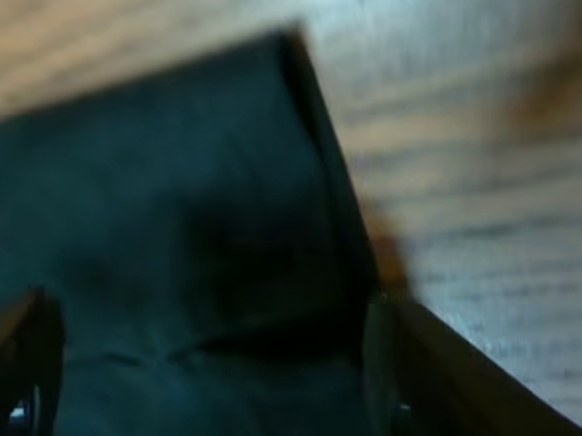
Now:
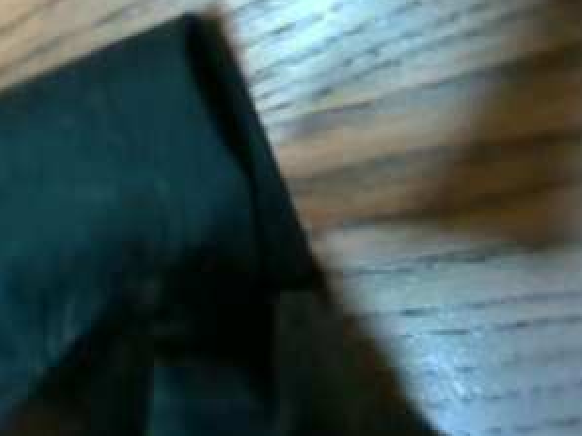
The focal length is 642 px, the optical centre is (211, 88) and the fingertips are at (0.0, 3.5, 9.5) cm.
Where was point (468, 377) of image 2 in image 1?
[480, 335]
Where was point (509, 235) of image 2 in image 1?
[519, 216]
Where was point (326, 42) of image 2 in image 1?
[368, 50]
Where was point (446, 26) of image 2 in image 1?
[472, 40]
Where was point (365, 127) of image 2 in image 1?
[400, 122]
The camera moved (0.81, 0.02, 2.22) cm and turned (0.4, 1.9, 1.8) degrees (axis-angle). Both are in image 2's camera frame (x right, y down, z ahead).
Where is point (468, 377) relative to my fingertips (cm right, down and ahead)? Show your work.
Same point in image 1: (480, 335)
Lens distortion: small
Corrected for the turn = (480, 335) rotated by (-0.4, -1.9, -1.8) degrees = (464, 329)
Parallax in y = 329 - 377 = -48 px
Pixels from centre = 329 - 88 = 241 px
Depth = (focal length * move down - pixels from centre * move ahead) / parallax = (642 * 0.02 - 241 * 2.22) / (-48) = (12.84 - 535.02) / (-48) = -522.18 / (-48) = 10.9 cm
Right of the camera = (x - centre x) * depth / focal length = (468 - 211) * 10.9 / 642 = 4.4 cm
Down from the camera = (y - centre y) * depth / focal length = (377 - 88) * 10.9 / 642 = 4.9 cm
From the fingertips = (right, down, depth) - fingertips = (4.4, 4.9, 10.9) - (0.0, 3.5, 9.5) = (4.4, 1.4, 1.4) cm
If I closed now, would that point be between the fingertips? no
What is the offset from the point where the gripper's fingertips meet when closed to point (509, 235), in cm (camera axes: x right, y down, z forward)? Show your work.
Same point in image 1: (519, 216)
Lens distortion: small
Corrected for the turn = (519, 216) rotated by (-0.4, -1.9, -1.8) degrees = (497, 209)
Parallax in y = 209 - 235 = -26 px
Pixels from centre = 209 - 88 = 121 px
Depth = (focal length * move down - pixels from centre * move ahead) / parallax = (642 * 0.02 - 121 * 2.22) / (-26) = (12.84 - 268.62) / (-26) = -255.78 / (-26) = 9.8 cm
Right of the camera = (x - centre x) * depth / focal length = (509 - 211) * 9.8 / 642 = 4.5 cm
Down from the camera = (y - centre y) * depth / focal length = (235 - 88) * 9.8 / 642 = 2.2 cm
From the fingertips = (right, down, depth) - fingertips = (4.5, 2.2, 9.8) - (0.0, 3.5, 9.5) = (4.5, -1.3, 0.3) cm
If I closed now, would that point be between the fingertips? maybe
